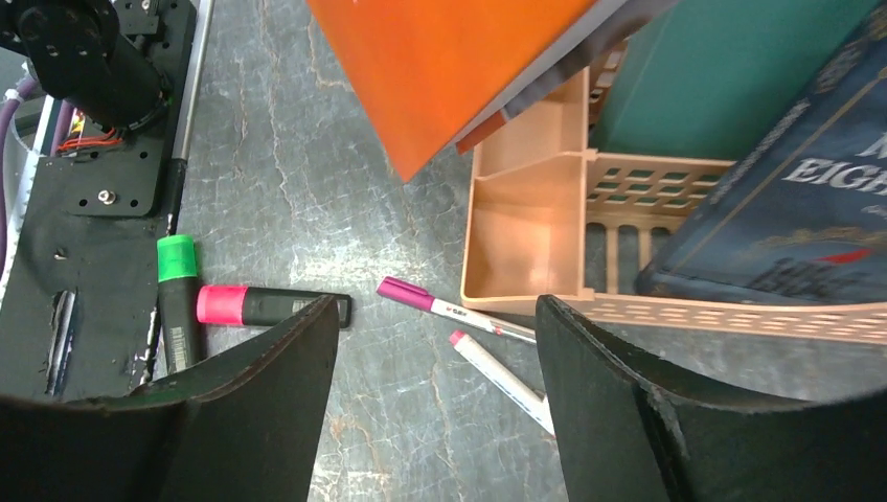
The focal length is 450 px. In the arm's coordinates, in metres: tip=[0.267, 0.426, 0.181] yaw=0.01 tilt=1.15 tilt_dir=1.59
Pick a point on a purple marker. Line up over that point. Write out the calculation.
Purple marker: at (395, 290)
Where the gripper would land: (442, 340)
Error right in the picture: about -0.033 m
Error up in the picture: about 0.034 m
Picture right, in the arm's axes = (cos(yaw), sin(yaw)) = (cos(0.01), sin(0.01)) = (1.000, 0.010)
Picture up, in the arm's axes = (-sin(yaw), cos(yaw)) = (-0.010, 1.000)
Move = error right * picture right + error up * picture up = -0.033 * (1.000, 0.010) + 0.034 * (-0.010, 1.000) = (-0.033, 0.034) m
Target = tip + move = (0.267, 0.426) + (-0.033, 0.034) = (0.234, 0.460) m
Length of the move = sqrt((-0.033)^2 + 0.034^2) = 0.047 m
Lined up before the move (within 0.02 m)? 0.047 >= 0.02, so no
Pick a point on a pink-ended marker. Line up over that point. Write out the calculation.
Pink-ended marker: at (533, 405)
Where the gripper would land: (442, 340)
Error right in the picture: about 0.061 m
Error up in the picture: about -0.043 m
Picture right, in the arm's axes = (cos(yaw), sin(yaw)) = (cos(0.01), sin(0.01)) = (1.000, 0.010)
Picture up, in the arm's axes = (-sin(yaw), cos(yaw)) = (-0.010, 1.000)
Move = error right * picture right + error up * picture up = 0.061 * (1.000, 0.010) + (-0.043) * (-0.010, 1.000) = (0.061, -0.042) m
Target = tip + move = (0.267, 0.426) + (0.061, -0.042) = (0.328, 0.384) m
Length of the move = sqrt(0.061^2 + (-0.042)^2) = 0.074 m
Lined up before the move (within 0.02 m)? 0.074 >= 0.02, so no
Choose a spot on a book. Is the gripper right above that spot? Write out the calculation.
Book: at (780, 241)
Where the gripper would land: (442, 340)
Error right in the picture: about 0.176 m
Error up in the picture: about 0.043 m
Picture right, in the arm's axes = (cos(yaw), sin(yaw)) = (cos(0.01), sin(0.01)) = (1.000, 0.010)
Picture up, in the arm's axes = (-sin(yaw), cos(yaw)) = (-0.010, 1.000)
Move = error right * picture right + error up * picture up = 0.176 * (1.000, 0.010) + 0.043 * (-0.010, 1.000) = (0.176, 0.045) m
Target = tip + move = (0.267, 0.426) + (0.176, 0.045) = (0.443, 0.471) m
Length of the move = sqrt(0.176^2 + 0.045^2) = 0.182 m
Lined up (within 0.02 m)? 0.182 >= 0.02, so no
